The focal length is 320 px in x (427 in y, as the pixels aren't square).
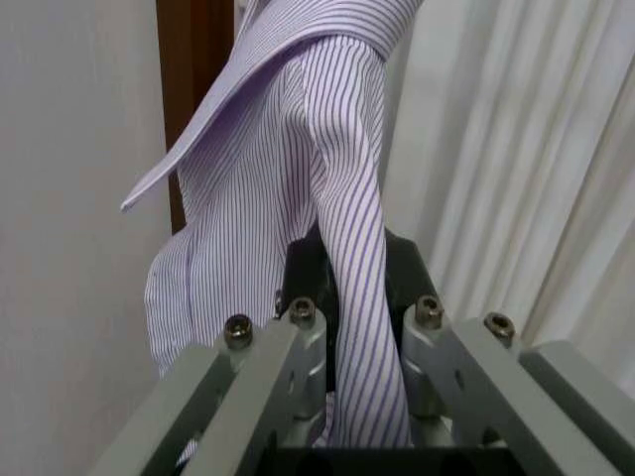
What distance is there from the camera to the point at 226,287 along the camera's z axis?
167mm

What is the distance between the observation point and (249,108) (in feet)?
0.48

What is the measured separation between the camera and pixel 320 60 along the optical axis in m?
0.12

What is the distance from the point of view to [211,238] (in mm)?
167

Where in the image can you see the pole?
(192, 59)

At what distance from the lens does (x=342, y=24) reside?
0.12 metres

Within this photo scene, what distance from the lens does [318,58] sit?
0.12 meters

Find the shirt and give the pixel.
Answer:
(298, 149)
